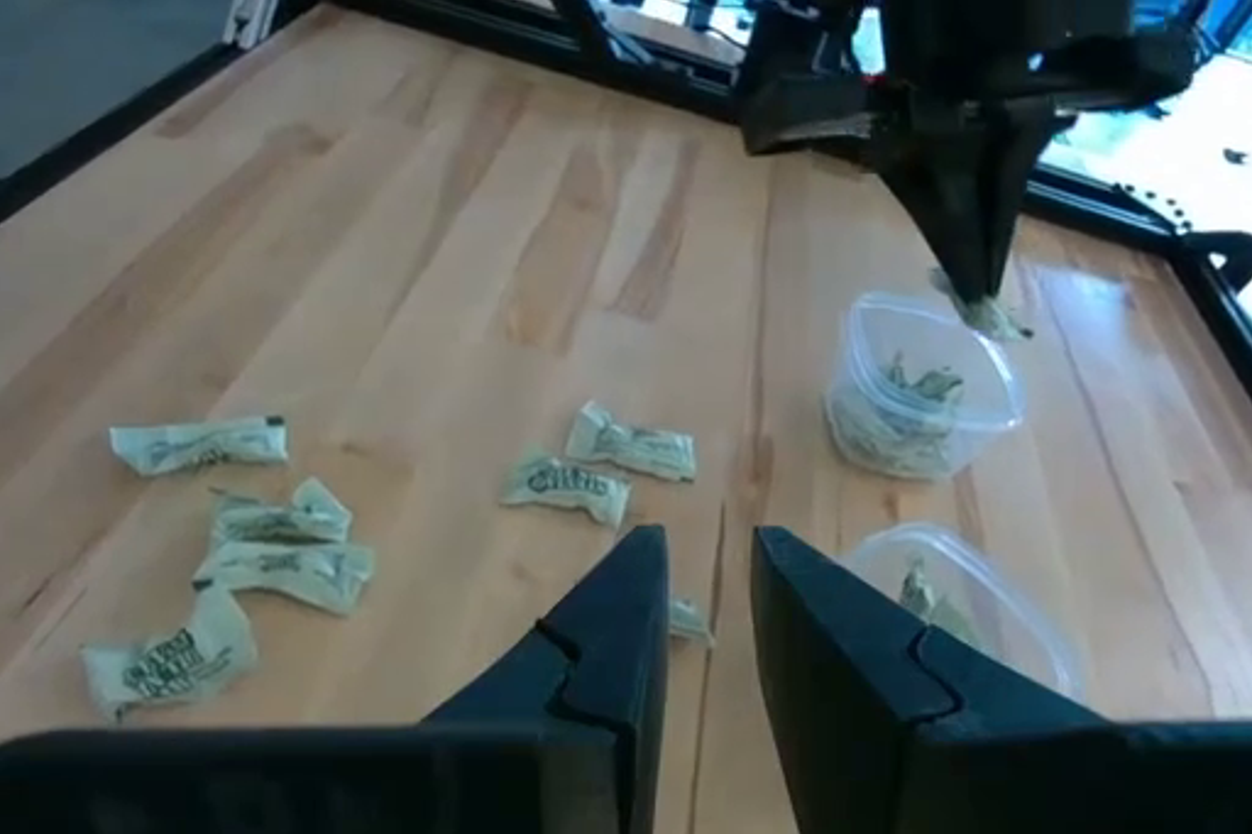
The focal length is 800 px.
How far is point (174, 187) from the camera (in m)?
0.42
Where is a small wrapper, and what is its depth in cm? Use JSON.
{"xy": [651, 451], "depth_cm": 36.2}
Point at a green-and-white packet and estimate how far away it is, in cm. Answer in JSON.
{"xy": [321, 573], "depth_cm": 28.1}
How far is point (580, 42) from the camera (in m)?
0.62
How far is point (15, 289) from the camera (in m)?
0.35
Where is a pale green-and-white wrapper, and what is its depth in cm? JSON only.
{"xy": [184, 666], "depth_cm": 24.9}
